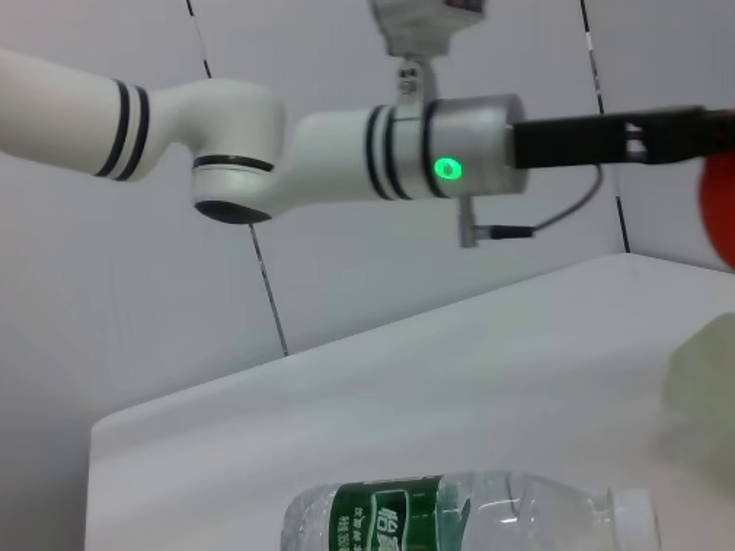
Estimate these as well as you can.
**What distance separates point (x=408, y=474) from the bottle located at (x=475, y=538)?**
174 millimeters.

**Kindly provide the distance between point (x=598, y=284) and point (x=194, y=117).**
513 millimeters.

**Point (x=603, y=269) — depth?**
946 millimeters.

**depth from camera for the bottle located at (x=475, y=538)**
402 millimeters.

